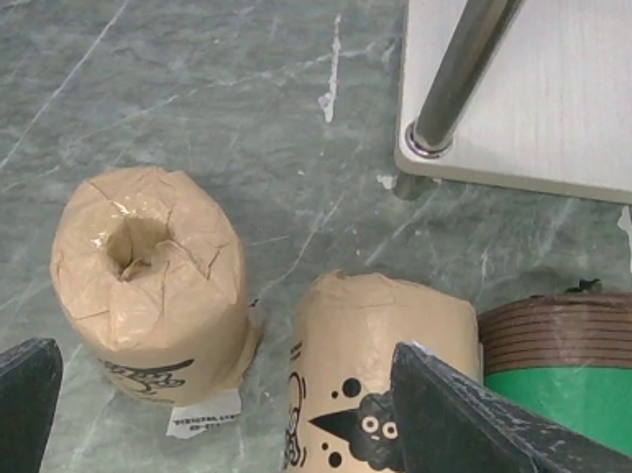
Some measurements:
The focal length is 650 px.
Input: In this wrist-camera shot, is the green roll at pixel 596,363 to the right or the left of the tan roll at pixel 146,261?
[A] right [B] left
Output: A
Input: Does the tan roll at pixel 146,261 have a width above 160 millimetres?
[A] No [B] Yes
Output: A
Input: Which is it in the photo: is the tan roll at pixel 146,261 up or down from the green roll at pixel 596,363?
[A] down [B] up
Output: B
